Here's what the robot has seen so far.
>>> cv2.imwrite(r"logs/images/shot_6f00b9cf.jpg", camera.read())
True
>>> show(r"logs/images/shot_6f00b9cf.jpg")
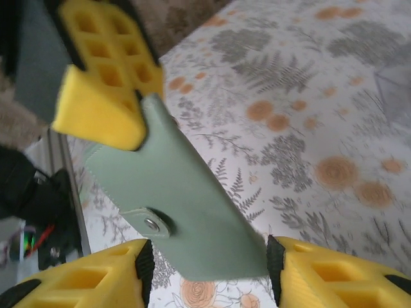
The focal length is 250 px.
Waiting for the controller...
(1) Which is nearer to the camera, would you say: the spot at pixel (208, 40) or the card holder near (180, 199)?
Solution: the card holder near (180, 199)
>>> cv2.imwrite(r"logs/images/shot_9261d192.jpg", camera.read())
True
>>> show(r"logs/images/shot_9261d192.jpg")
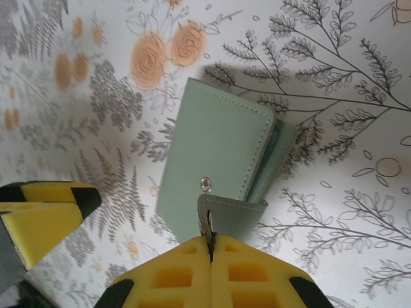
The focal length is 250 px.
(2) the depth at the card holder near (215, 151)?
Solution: 13.6 cm
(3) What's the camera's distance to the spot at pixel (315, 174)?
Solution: 13.0 cm
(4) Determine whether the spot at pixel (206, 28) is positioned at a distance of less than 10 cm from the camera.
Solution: no
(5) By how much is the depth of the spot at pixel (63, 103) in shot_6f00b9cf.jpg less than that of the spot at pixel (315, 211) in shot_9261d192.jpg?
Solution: 3.1 cm
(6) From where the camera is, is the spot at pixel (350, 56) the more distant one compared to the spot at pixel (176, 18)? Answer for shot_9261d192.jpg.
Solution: no
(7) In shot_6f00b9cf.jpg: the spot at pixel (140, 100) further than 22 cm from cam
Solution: no
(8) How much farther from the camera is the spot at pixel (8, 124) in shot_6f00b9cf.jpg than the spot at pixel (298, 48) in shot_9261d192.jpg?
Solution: 47.8 cm
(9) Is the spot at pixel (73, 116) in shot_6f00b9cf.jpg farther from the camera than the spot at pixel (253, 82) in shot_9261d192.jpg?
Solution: no
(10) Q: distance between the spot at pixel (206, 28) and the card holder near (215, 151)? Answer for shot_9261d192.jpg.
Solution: 8.3 cm
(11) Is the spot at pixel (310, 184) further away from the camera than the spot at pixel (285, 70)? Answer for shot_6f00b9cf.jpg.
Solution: no
